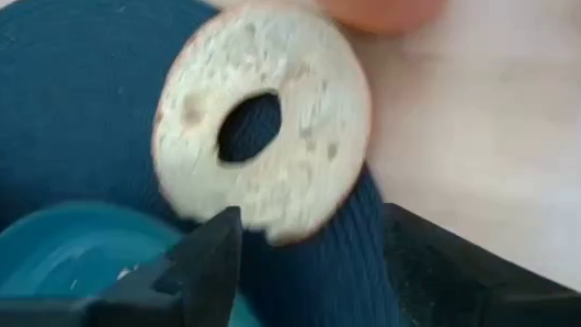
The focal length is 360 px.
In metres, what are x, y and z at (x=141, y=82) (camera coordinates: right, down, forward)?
(-0.082, -0.044, 0.193)

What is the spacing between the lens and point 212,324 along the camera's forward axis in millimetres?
72

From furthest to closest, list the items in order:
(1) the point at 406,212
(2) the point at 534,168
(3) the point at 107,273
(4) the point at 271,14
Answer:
(3) the point at 107,273 → (4) the point at 271,14 → (2) the point at 534,168 → (1) the point at 406,212

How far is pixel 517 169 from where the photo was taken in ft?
0.479

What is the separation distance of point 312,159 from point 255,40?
0.062 meters

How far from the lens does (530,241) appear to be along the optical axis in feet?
0.473

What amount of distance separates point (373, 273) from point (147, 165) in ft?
0.417

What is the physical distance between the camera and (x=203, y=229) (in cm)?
8.4

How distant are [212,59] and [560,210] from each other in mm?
162

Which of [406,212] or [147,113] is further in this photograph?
[147,113]

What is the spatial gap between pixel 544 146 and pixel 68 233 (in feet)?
0.761

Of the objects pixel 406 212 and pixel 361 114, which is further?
pixel 361 114

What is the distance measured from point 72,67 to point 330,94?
0.521ft

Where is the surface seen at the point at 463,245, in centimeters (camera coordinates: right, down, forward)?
(3.5, 1.7, 7.4)

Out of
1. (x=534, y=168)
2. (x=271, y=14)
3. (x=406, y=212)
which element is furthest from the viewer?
(x=271, y=14)

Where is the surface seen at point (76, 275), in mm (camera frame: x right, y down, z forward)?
(-121, 63, 195)

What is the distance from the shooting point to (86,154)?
0.202 meters

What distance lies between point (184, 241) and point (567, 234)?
0.477 feet

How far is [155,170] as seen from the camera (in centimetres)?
18.7

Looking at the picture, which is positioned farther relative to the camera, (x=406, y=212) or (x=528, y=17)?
(x=528, y=17)

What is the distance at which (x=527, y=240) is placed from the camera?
0.473ft

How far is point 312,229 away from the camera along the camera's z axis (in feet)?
0.525

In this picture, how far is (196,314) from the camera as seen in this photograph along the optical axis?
63 millimetres
